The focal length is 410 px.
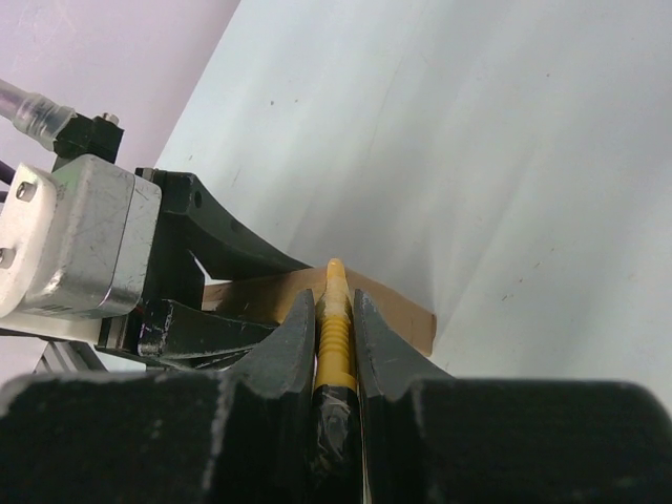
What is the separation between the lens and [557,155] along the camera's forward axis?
11.72 inches

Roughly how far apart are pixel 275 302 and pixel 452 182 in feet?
0.63

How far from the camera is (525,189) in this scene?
0.30 meters

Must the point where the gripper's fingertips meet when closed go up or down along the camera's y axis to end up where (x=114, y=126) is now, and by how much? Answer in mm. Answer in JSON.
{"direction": "up", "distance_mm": 73}

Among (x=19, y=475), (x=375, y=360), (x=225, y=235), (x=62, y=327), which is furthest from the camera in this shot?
(x=225, y=235)

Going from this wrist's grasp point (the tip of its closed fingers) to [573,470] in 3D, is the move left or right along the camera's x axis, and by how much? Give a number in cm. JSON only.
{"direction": "right", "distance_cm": 1.8}

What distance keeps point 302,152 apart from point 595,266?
0.32 m

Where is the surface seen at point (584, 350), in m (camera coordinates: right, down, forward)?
(0.149, 0.058, 0.249)

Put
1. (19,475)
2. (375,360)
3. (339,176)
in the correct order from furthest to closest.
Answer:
(339,176), (375,360), (19,475)

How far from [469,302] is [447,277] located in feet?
0.09

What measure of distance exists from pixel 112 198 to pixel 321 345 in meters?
0.07

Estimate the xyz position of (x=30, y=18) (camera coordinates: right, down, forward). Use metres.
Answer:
(-0.435, -0.332, 0.572)

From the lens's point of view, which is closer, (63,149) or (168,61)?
(63,149)

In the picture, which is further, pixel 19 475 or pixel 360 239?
pixel 360 239

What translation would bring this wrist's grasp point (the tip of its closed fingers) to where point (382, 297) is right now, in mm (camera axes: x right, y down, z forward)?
(27, 10, 105)

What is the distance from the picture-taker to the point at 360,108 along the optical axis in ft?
1.44

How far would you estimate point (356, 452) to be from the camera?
8.4 cm

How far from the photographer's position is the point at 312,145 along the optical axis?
1.539 ft

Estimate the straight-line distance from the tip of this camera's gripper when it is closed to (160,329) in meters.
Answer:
0.07

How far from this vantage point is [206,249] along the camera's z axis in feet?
0.70

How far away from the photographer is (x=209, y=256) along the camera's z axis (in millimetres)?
223

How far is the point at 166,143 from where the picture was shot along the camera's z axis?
74.2 centimetres

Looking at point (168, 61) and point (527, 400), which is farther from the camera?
point (168, 61)

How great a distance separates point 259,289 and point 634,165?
25.4cm

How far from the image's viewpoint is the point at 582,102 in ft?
0.98

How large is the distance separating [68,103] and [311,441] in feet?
2.41

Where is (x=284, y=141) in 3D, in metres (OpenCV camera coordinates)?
(-0.070, -0.140, 0.505)
